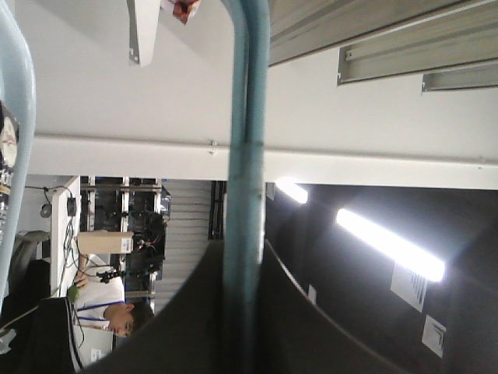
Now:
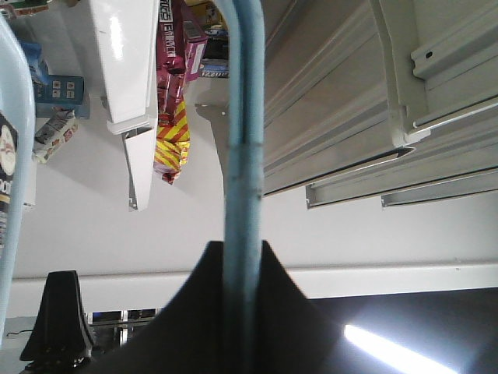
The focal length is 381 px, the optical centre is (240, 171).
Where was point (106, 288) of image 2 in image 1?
[106, 150]
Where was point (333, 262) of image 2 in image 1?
[351, 148]
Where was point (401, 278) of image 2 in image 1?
[419, 171]
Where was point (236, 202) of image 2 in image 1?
moved
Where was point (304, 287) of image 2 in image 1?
[316, 171]
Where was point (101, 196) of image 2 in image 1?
[97, 45]
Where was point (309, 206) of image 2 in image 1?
[339, 82]
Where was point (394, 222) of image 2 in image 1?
[427, 111]
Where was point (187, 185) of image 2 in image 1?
[200, 43]
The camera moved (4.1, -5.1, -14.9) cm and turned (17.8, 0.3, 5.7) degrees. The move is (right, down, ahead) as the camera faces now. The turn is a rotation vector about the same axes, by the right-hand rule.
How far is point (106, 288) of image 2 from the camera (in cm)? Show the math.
Same point in image 1: (106, 150)
Lens distortion: small
With the camera's turn undone = (106, 150) rotated by (-17.8, -0.3, -5.7) degrees = (103, 285)
Shift in x = 103 - 106 = -3 px, too small to triangulate
Estimated depth: about 126.2 cm
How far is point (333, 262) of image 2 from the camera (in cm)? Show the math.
Same point in image 1: (351, 148)
Lens distortion: small
With the camera's turn undone = (351, 148) rotated by (-17.8, -0.3, -5.7) degrees = (355, 257)
Shift in x = 355 - 333 = 22 px
Pixels from centre = 355 - 240 = 115 px
Depth = (focal length * move right - pixels from centre * move ahead) / shift = (381 * 4.1 - 115 * (-14.9)) / 22 = (1562.1 - (-1713.5)) / 22 = 3275.6 / 22 = 148.9 cm
